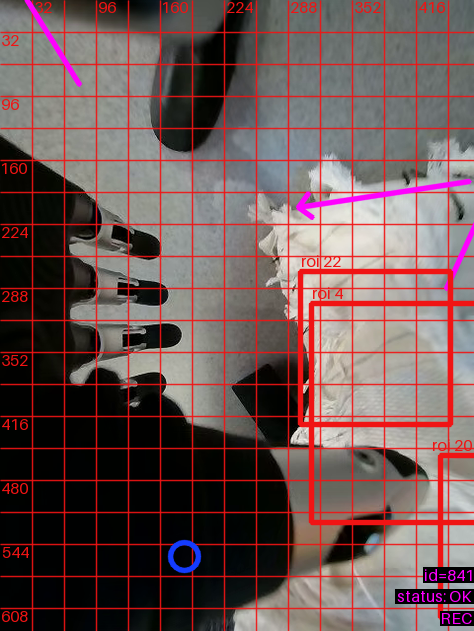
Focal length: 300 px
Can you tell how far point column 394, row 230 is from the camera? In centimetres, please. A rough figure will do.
20
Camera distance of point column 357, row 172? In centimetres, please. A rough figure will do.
33
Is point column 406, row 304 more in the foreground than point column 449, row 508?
no
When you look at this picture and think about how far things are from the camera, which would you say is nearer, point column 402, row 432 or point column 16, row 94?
point column 402, row 432
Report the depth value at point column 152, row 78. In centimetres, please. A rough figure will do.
30
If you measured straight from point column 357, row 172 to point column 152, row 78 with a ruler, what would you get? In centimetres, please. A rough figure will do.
23
